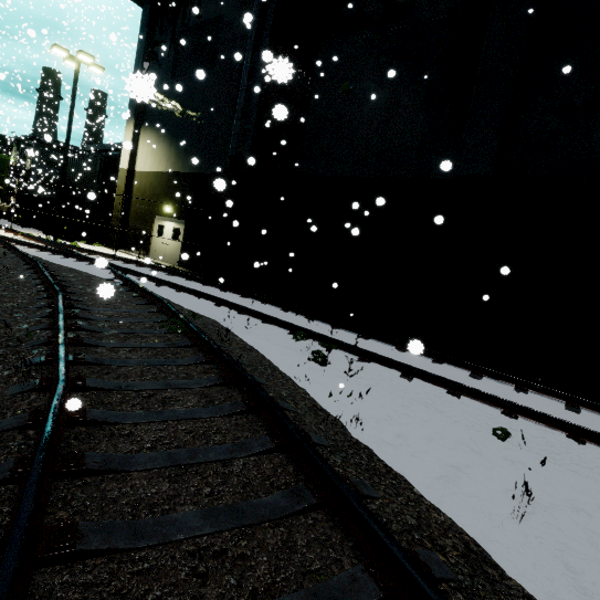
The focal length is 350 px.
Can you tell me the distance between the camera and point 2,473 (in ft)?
8.12

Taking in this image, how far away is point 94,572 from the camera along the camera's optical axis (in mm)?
2029

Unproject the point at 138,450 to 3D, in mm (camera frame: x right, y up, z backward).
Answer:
(-1430, -1320, -3151)

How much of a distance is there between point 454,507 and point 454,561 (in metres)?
0.81

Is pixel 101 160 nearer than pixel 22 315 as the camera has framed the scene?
No

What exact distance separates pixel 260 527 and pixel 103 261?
4715 mm

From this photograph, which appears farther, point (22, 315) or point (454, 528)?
point (22, 315)

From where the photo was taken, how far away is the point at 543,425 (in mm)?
5752

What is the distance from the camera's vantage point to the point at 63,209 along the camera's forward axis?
25.1 metres

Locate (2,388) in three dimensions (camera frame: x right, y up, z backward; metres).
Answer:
(-3.13, -0.92, -3.66)

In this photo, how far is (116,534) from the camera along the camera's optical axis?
225cm

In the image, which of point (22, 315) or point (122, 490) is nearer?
point (122, 490)

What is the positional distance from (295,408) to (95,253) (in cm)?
1421

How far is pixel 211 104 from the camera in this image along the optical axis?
1705 centimetres

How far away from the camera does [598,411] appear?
703cm

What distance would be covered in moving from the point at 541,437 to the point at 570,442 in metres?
0.40

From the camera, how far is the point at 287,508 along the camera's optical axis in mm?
2796

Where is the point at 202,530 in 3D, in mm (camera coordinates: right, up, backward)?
(-660, -1550, -2451)

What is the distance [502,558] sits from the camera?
9.75 ft

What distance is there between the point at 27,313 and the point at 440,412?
7.25 meters

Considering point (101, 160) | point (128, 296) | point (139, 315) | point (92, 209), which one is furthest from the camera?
point (101, 160)

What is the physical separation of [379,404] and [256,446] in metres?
2.66

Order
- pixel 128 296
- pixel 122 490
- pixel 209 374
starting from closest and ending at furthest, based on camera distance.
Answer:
pixel 122 490
pixel 209 374
pixel 128 296
